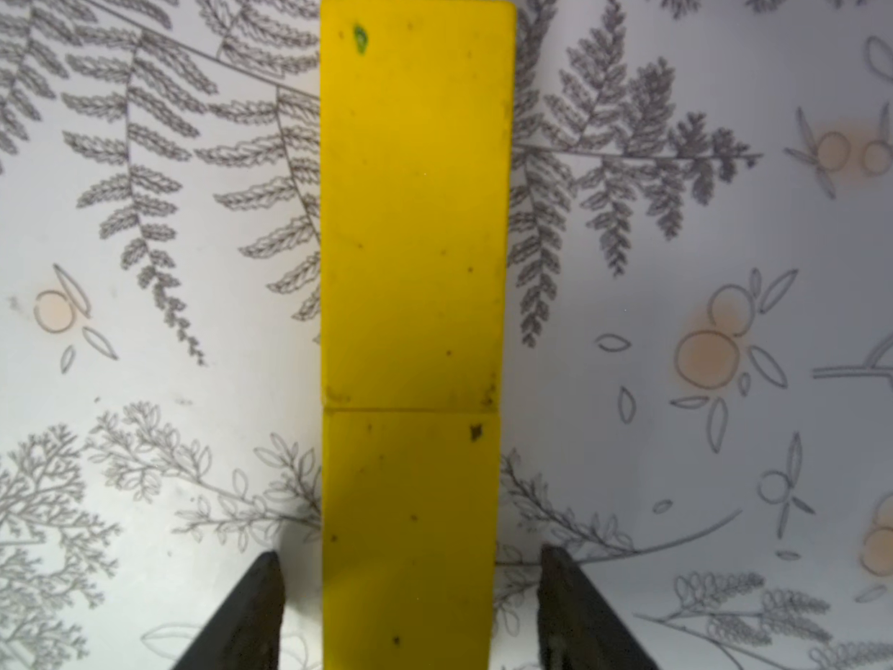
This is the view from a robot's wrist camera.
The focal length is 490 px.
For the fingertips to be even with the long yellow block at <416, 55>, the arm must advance two centimetres.
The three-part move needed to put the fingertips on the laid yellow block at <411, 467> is zero centimetres right, three centimetres up and zero centimetres forward.
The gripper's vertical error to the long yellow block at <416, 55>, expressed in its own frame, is nine centimetres up.
